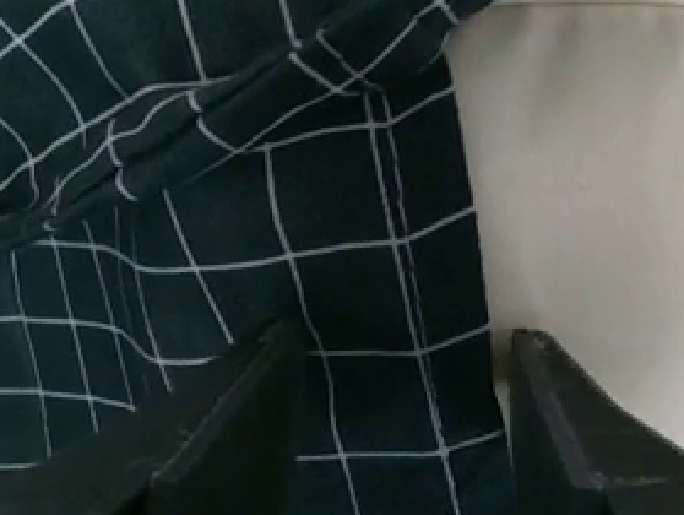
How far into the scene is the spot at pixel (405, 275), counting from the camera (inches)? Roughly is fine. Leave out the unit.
6
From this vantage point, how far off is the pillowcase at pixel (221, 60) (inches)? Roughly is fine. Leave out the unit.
6
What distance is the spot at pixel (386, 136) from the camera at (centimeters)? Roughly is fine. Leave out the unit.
16
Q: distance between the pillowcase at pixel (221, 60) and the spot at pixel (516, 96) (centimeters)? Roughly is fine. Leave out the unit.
5
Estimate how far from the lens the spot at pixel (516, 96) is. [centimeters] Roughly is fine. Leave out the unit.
17
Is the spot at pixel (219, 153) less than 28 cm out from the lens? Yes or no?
yes
